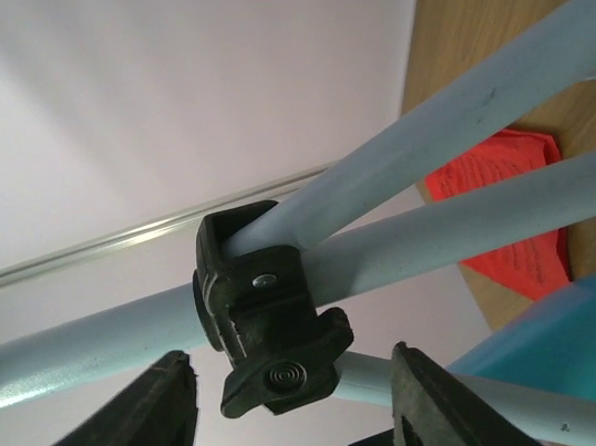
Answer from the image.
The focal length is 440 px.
(1) The spot at <261, 75> or the spot at <240, 220>, which one's closer? Reply in plain English.
Solution: The spot at <240, 220>, by the look of it.
(2) Tell me the distance from the viewpoint to the spot at <64, 261>. Give it in mm. Reply in plain English.
Solution: I'd estimate 884 mm.
(3) Looking at this photo, what's the depth of the spot at <542, 431>, in mm? Reply in plain English.
Solution: I'd estimate 124 mm.
(4) How long would a straight line from the spot at <240, 220> to the spot at <542, 431> be, in mm? Reply in plain English.
Solution: They're about 105 mm apart.
(5) The spot at <250, 262> — depth, in mm? Reply in plain English.
Solution: The depth is 96 mm.
(6) So how far away from us is the spot at <32, 418> in this picture, in mm? Reply in plain English.
Solution: It's about 741 mm away.
(7) Looking at this photo, what's the depth of the spot at <132, 156>, in mm? Reply in plain English.
Solution: 710 mm or so.
